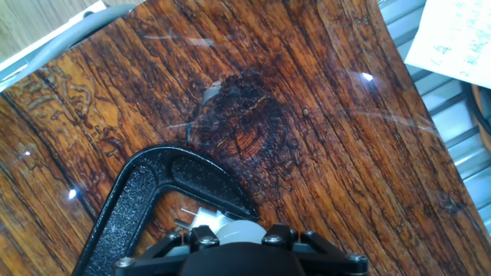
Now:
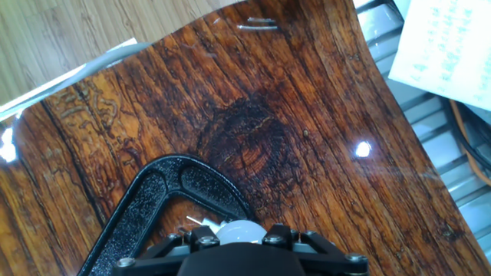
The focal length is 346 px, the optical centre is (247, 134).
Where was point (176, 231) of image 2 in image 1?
[172, 223]
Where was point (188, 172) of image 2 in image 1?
[178, 164]
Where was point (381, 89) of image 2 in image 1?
[392, 57]
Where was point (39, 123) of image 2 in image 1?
[4, 118]
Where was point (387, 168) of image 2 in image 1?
[393, 145]
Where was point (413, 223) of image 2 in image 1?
[415, 198]
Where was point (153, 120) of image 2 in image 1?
[133, 106]
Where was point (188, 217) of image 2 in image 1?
[183, 209]
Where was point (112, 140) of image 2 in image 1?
[90, 131]
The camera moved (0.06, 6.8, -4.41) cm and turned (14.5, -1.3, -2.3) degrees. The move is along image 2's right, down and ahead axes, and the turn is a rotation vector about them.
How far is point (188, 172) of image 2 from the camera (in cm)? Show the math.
Same point in image 1: (178, 164)
Lens distortion: small
Corrected for the turn = (178, 164) rotated by (-14.5, 1.3, 2.3) degrees = (180, 253)
Shift in y = 253 - 172 = 81 px
Pixels from centre = 253 - 134 = 119 px
Depth = (focal length · move down - pixels from centre · move ahead) / shift = (346 · 6.8 - 119 · (-4.41)) / 81 = (2352.8 - (-524.79)) / 81 = 2877.59 / 81 = 35.5 cm
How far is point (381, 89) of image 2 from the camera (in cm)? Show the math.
Same point in image 1: (392, 57)
Lens distortion: small
Corrected for the turn = (392, 57) rotated by (-14.5, 1.3, 2.3) degrees = (399, 151)
Shift in y = 151 - 89 = 62 px
Pixels from centre = 151 - 134 = 17 px
Depth = (focal length · move down - pixels from centre · move ahead) / shift = (346 · 6.8 - 17 · (-4.41)) / 62 = (2352.8 - (-74.97)) / 62 = 2427.77 / 62 = 39.2 cm
